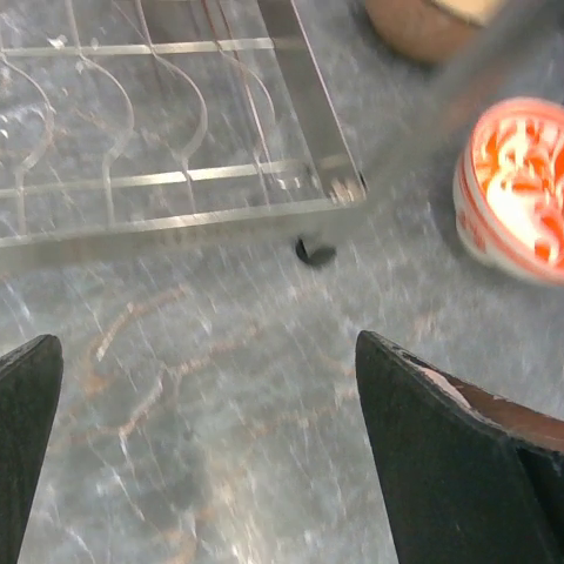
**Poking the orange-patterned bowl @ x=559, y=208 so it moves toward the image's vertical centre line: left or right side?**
right

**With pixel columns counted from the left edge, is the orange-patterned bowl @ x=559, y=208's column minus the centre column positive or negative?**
positive

